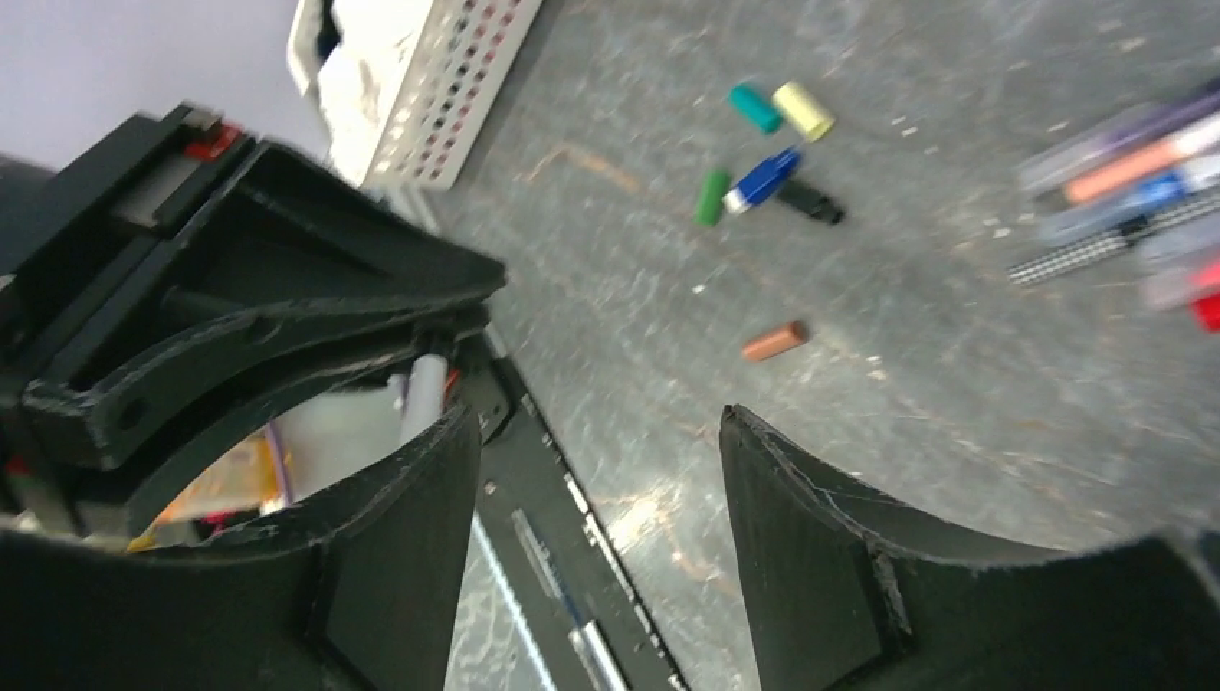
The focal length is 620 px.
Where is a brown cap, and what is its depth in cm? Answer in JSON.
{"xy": [777, 341], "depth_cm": 31.5}
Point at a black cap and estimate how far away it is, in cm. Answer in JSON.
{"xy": [799, 195], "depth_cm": 30.5}
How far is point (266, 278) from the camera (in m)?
0.167
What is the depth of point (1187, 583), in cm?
3.4
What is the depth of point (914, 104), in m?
0.275
